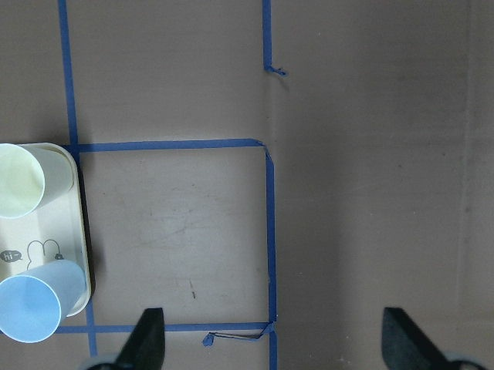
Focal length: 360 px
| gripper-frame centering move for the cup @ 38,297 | Left by 273 millimetres, then down by 110 millimetres |
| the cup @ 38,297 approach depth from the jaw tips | 267 millimetres |
